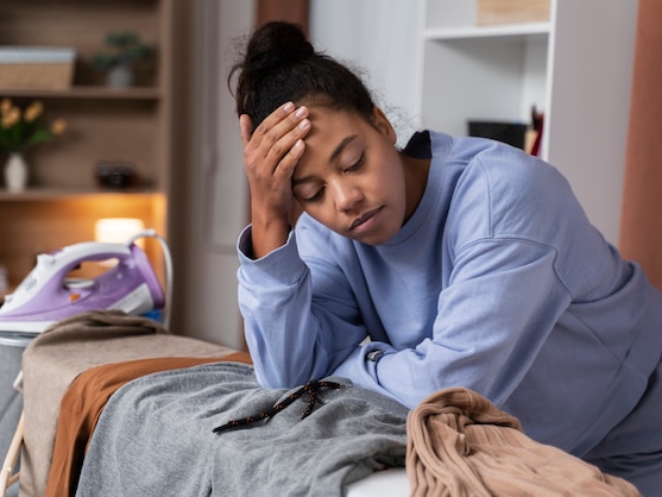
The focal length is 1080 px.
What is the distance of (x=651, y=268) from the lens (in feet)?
7.23

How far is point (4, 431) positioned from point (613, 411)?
1.19 metres

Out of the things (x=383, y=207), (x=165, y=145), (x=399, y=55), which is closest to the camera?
(x=383, y=207)

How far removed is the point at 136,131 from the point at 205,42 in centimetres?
48

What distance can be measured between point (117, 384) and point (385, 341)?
444 mm

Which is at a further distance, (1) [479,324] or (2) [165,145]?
(2) [165,145]

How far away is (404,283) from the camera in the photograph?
66.4 inches

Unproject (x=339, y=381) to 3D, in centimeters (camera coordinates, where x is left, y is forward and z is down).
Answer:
(-1, 156, 19)

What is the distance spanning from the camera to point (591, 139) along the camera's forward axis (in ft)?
7.75

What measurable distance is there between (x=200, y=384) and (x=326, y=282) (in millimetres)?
271

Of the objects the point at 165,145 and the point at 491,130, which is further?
the point at 165,145

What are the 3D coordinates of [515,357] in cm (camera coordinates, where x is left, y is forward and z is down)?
(-26, 153, 15)

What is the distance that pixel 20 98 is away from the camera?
434 centimetres

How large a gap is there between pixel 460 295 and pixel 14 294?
3.86 ft

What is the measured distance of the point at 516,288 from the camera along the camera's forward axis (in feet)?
4.83

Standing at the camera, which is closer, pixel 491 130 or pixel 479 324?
pixel 479 324

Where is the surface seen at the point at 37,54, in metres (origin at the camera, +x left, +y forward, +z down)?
(1.12, 4.11, -0.74)

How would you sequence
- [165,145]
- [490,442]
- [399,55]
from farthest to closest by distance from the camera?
[165,145] → [399,55] → [490,442]

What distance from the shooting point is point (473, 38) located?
8.67 feet

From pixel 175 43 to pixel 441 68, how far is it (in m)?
2.29

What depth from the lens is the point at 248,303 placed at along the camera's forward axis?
165 centimetres

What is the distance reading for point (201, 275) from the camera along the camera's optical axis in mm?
4653

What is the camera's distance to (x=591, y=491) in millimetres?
1096
